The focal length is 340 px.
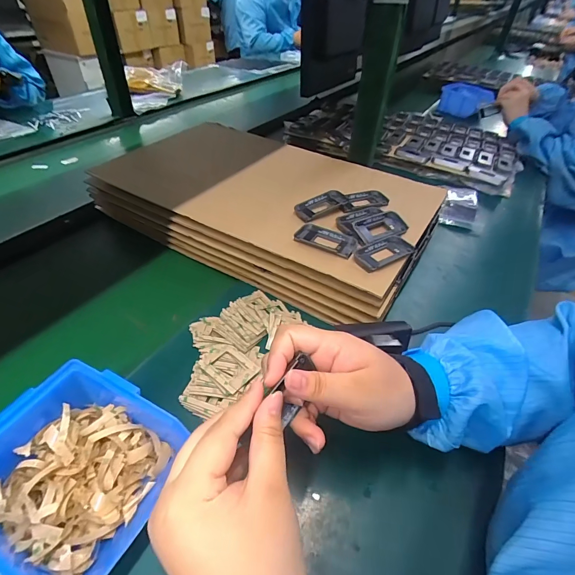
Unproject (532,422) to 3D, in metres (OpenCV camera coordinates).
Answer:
(0.218, 0.121, 0.305)

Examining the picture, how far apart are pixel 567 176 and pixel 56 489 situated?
0.982 m

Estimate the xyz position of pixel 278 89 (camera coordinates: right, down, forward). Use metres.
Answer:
(-0.034, -0.721, 1.245)

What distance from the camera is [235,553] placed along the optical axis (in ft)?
0.535

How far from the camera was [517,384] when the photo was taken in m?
0.291

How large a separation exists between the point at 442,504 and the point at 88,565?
0.930 ft

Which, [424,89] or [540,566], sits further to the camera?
[424,89]

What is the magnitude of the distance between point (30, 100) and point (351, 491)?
53.26 inches

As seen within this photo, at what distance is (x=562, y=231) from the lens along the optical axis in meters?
0.844

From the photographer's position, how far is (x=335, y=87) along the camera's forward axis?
112.1 cm

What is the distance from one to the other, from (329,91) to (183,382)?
109.4cm

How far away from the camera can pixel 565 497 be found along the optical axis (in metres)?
0.211

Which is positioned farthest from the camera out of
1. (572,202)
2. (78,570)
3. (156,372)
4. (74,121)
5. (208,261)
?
(74,121)

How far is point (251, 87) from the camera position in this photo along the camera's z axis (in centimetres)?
120.7

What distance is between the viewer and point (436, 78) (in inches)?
46.31

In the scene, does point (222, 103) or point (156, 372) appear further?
point (222, 103)

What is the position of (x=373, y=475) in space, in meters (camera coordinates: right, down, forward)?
(0.077, 0.168, 0.306)

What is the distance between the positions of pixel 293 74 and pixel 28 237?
1.154 m

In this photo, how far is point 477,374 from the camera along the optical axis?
0.271 metres

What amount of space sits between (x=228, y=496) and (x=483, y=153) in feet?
2.720

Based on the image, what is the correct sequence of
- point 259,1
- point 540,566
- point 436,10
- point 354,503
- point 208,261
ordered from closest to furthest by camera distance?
point 540,566 < point 354,503 < point 208,261 < point 436,10 < point 259,1

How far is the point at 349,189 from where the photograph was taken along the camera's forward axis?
54.7 centimetres

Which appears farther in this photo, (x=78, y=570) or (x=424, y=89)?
(x=424, y=89)
